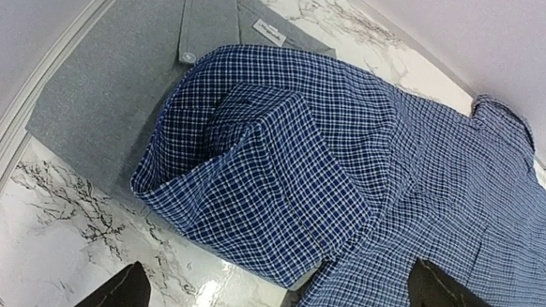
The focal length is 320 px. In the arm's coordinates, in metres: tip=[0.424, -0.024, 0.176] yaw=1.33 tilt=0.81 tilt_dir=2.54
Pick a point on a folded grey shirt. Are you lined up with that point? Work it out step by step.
Folded grey shirt: at (111, 77)
Spot straight below the gripper: (216, 250)
Offset right in the image: about -0.088 m
Offset up in the image: about 0.125 m
Image right, in the arm's axes = (cos(yaw), sin(yaw)) = (cos(1.33), sin(1.33)) = (0.238, 0.971)
Image up, in the arm's axes = (-sin(yaw), cos(yaw)) = (-0.971, 0.238)
Move = offset right * image right + offset up * image up = -0.088 * (0.238, 0.971) + 0.125 * (-0.971, 0.238) = (-0.142, -0.056) m
Target = tip + move = (0.424, -0.024) + (-0.142, -0.056) = (0.282, -0.080) m
Distance to move = sqrt((-0.142)^2 + (-0.056)^2) = 0.153 m
Lined up (within 0.02 m)? 0.153 >= 0.02, so no
